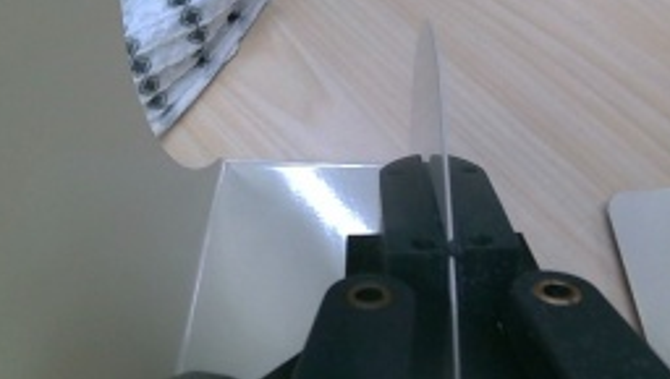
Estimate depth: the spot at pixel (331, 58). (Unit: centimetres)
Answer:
Relative to the camera, the spot at pixel (331, 58) sits at a depth of 30.6 cm.
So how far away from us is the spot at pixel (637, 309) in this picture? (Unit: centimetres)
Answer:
In camera coordinates, the spot at pixel (637, 309) has a depth of 22.3 cm.
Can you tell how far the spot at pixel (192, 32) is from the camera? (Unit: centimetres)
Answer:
The spot at pixel (192, 32) is at a depth of 29.4 cm.
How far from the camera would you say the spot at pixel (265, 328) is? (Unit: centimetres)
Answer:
The camera sees the spot at pixel (265, 328) at a depth of 24.5 cm.
